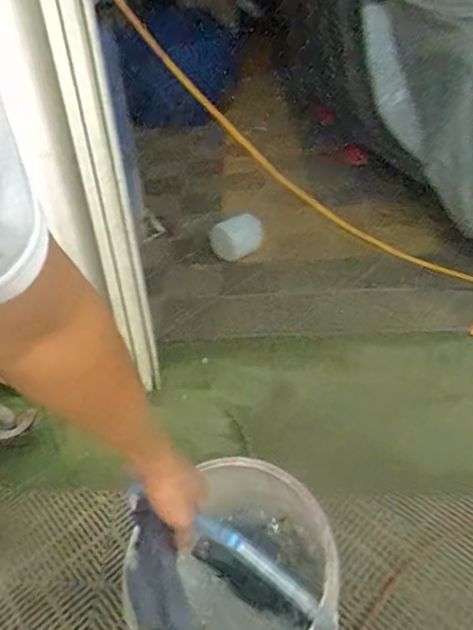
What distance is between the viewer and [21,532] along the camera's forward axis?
1.071 meters

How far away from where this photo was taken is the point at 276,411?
1436 millimetres

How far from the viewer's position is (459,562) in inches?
41.83

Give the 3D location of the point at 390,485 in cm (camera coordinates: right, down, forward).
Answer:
(33.8, 37.5, 120.2)

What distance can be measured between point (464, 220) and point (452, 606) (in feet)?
3.733

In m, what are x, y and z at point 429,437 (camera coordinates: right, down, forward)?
(0.473, 0.298, 1.336)

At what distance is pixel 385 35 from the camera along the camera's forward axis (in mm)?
1862

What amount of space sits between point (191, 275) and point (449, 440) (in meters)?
0.966

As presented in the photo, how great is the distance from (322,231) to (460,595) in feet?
3.442

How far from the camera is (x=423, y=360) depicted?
1531mm

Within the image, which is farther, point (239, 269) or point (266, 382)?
point (239, 269)

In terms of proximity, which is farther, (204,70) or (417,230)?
(417,230)

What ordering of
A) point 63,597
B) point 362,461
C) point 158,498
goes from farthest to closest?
point 362,461 → point 63,597 → point 158,498

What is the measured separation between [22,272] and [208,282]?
60.53 inches

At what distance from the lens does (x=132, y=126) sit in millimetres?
1848

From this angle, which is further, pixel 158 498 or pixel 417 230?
pixel 417 230

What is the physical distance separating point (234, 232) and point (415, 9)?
927mm

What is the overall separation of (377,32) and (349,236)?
79.4 centimetres

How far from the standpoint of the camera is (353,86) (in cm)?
211.0

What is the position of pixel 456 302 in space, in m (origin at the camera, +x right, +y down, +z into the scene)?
(0.667, -0.043, 1.620)

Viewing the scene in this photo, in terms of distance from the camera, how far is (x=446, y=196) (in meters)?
1.700

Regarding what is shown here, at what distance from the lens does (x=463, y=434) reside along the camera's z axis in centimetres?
134.2

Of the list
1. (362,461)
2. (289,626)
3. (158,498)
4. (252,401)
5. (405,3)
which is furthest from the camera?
(405,3)
